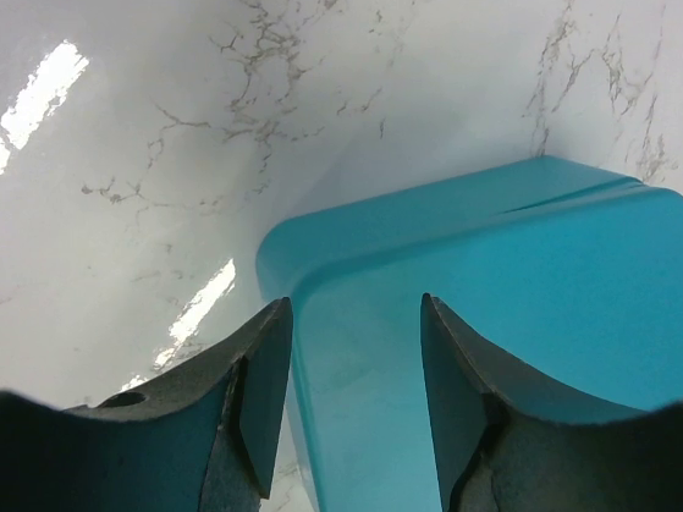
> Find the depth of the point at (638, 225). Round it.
19 cm
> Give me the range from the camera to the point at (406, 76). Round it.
21 cm
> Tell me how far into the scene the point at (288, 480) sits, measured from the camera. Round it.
27 cm
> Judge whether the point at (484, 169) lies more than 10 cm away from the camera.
Yes
